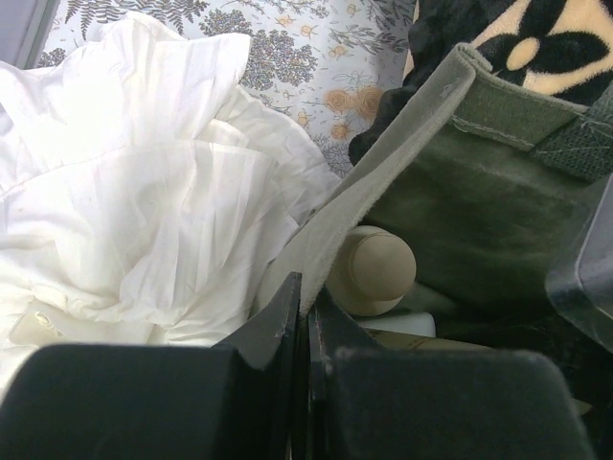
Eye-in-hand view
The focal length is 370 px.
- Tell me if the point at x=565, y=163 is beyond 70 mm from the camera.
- yep
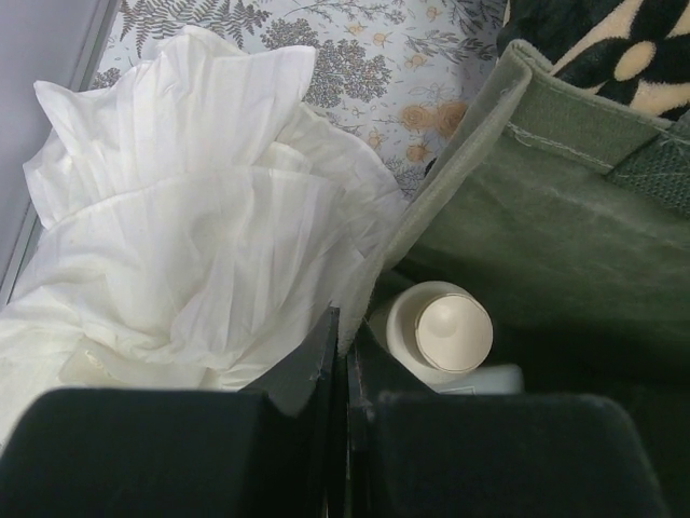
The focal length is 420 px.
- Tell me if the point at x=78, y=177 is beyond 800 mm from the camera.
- nope
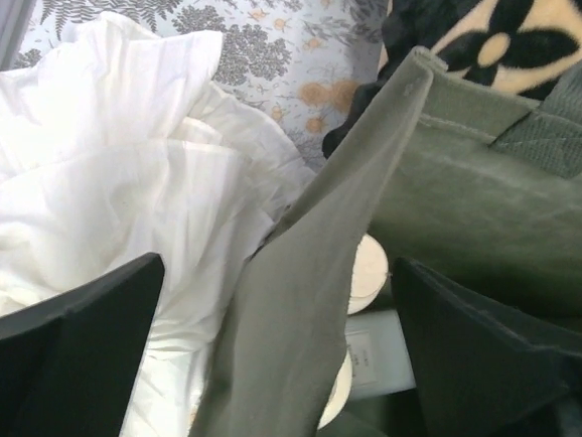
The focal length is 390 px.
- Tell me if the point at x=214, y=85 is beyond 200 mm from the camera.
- yep
